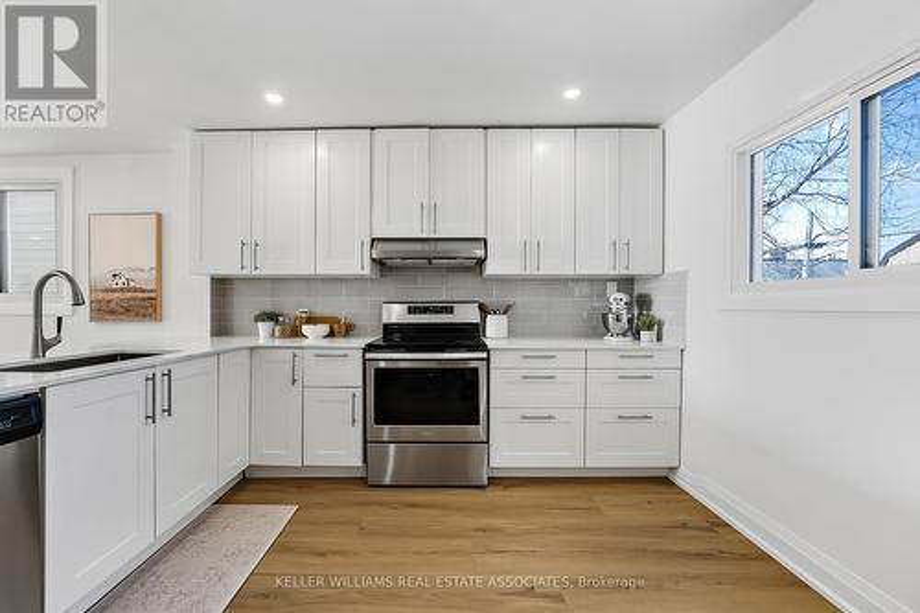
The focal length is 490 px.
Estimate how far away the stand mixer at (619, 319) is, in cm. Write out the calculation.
Edge pixels: (616, 291), (616, 341)
Real size ~ 35.9 cm
Apparent size = 341 - 291 = 50 px
Depth = focal length * real size / apparent size = 490 * 35.9 / 50 = 351.8 cm
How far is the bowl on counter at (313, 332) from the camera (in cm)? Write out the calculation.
Edge pixels: (301, 331), (330, 331)
Real size ~ 21.8 cm
Apparent size = 330 - 301 = 29 px
Depth = focal length * real size / apparent size = 490 * 21.8 / 29 = 368.3 cm
